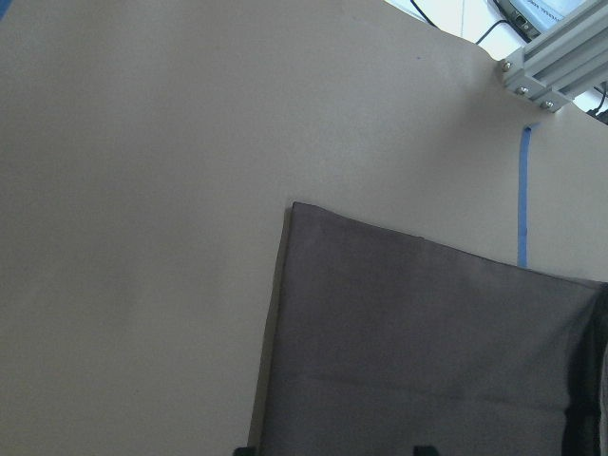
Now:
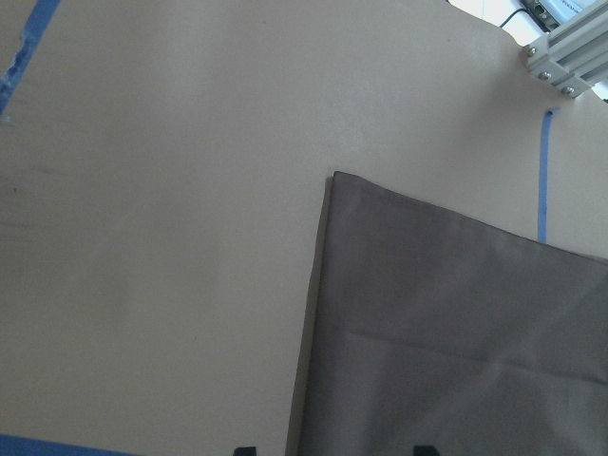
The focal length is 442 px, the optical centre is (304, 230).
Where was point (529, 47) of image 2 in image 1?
[504, 62]
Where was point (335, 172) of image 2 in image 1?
[294, 203]
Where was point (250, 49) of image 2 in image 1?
[201, 76]
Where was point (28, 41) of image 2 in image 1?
out of view
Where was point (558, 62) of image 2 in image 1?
[534, 76]
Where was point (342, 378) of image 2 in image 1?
[300, 427]
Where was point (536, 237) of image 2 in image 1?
[515, 261]
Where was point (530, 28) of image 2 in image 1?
[511, 40]
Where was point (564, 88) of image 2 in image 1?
[543, 103]
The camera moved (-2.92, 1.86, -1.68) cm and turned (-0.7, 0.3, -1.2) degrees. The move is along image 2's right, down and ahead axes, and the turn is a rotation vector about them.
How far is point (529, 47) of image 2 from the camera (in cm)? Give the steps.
Match in image 1: (504, 62)
Lens distortion: small
Without the rotation = (504, 62) rotated by (0.7, -0.3, 1.2) degrees = (506, 60)
Shift in x = 506 − 529 = -23 px
Pixels from centre = 506 − 304 = 202 px
Depth = (focal length × move right − pixels from centre × move ahead) ÷ shift = (442 × (-2.92) − 202 × (-1.68)) ÷ (-23) = (-1290.64 − (-339.36)) ÷ (-23) = -951.28 ÷ (-23) = 41.4 cm
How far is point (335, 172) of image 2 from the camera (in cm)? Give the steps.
Match in image 1: (294, 203)
Lens distortion: small
Without the rotation = (294, 203) rotated by (0.7, -0.3, 1.2) degrees = (292, 197)
Shift in x = 292 − 335 = -43 px
Pixels from centre = 292 − 304 = -12 px
Depth = (focal length × move right − pixels from centre × move ahead) ÷ shift = (442 × (-2.92) − (-12) × (-1.68)) ÷ (-43) = (-1290.64 − 20.16) ÷ (-43) = -1310.8 ÷ (-43) = 30.5 cm
